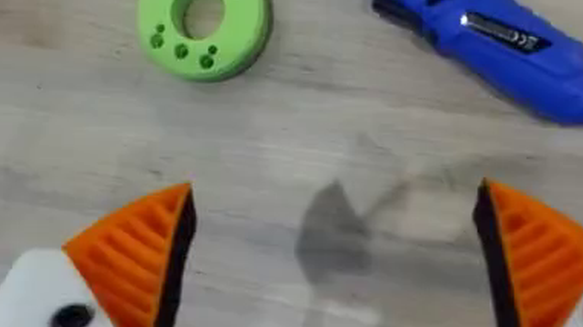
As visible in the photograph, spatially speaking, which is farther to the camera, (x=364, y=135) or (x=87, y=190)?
(x=87, y=190)

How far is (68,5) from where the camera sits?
42.1 centimetres

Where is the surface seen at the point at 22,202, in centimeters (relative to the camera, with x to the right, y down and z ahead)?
(-19.8, 2.9, 42.4)

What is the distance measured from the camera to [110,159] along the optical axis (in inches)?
16.14

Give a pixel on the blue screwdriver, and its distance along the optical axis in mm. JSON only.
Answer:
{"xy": [472, 26], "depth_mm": 315}

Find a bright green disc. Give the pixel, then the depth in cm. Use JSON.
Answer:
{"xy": [205, 11], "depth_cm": 39.7}

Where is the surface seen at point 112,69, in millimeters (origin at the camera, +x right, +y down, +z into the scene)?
(-128, -68, 412)

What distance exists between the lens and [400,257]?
363 mm

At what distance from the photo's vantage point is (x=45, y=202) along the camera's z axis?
0.42m

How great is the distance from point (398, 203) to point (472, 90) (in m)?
0.09

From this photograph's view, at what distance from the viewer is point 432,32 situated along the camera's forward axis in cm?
33.0

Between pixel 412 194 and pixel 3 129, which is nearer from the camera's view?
pixel 412 194

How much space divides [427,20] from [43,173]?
0.29m

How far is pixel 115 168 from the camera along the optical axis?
1.343ft

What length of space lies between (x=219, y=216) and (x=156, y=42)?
0.13 meters

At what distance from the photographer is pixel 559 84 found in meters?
0.30

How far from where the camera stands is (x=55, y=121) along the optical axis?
420 mm

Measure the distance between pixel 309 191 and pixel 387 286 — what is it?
0.08m
